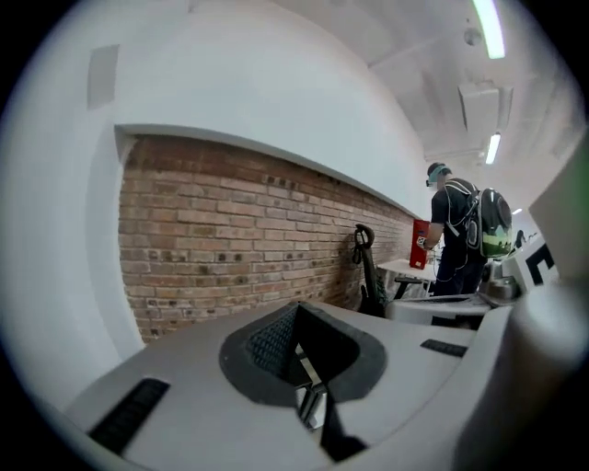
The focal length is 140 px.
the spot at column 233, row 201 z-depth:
62 cm.
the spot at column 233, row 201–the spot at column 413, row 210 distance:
216 cm.
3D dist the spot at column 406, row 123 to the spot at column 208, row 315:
308 cm.
